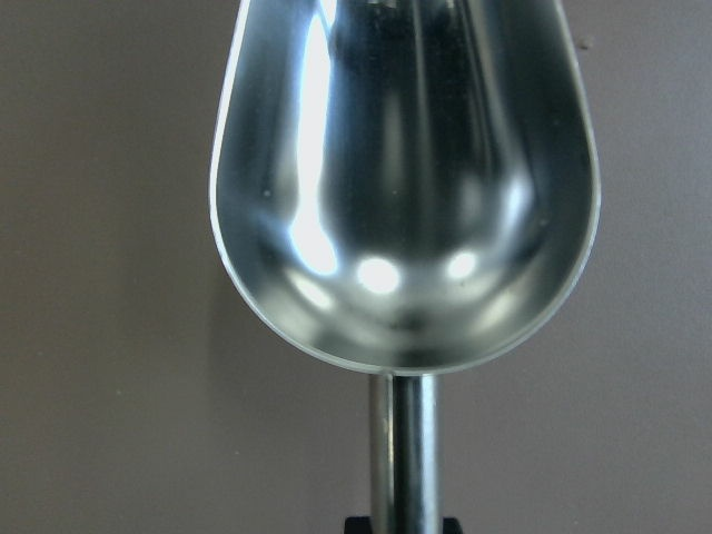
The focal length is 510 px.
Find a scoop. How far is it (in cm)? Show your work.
Pixel: (406, 197)
Endpoints: (226, 267), (582, 267)
Span in pixels = 582 - 226 = 356 px
Actual span ≈ 9.8 cm
Depth = focal length * actual span / span in pixels = 510 * 9.8 / 356 = 14.0 cm
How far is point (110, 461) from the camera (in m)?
0.23
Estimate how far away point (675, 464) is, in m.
0.23
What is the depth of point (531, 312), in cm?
13.9
